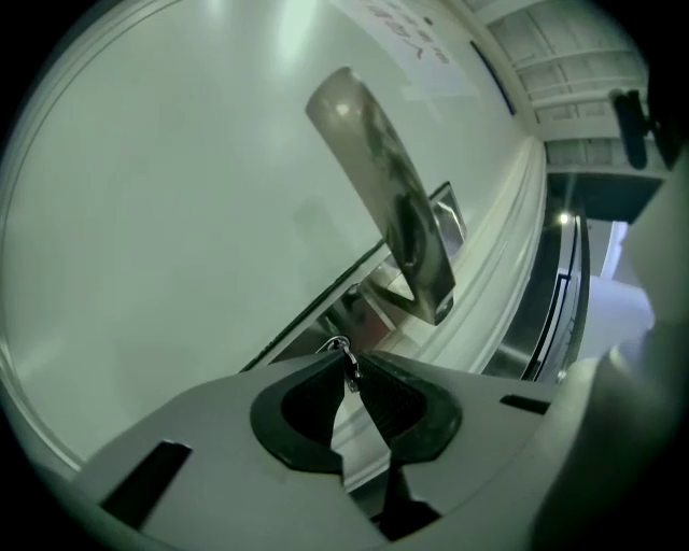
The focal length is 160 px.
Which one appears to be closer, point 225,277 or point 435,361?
point 225,277

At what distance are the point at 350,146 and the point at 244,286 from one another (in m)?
0.097

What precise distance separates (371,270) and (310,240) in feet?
0.155

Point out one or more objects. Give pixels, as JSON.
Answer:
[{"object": "key", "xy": [346, 354]}]

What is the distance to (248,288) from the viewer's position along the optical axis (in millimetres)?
96

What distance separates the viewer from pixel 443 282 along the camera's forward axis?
67mm

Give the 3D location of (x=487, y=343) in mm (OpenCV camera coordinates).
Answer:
(175, 88, 157)

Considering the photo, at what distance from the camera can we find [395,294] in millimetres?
111

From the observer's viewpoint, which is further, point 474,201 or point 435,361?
point 474,201

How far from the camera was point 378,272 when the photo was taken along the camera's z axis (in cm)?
11.5

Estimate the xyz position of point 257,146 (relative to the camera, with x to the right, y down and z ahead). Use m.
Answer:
(-0.056, -0.080, 0.080)

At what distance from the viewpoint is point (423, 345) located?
0.131 metres

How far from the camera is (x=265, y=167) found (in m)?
0.085

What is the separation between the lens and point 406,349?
0.441ft

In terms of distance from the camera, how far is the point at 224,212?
3.21 inches

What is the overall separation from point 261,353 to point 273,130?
155 mm

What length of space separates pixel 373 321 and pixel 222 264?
11.3cm

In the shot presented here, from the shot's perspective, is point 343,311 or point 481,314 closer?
point 343,311
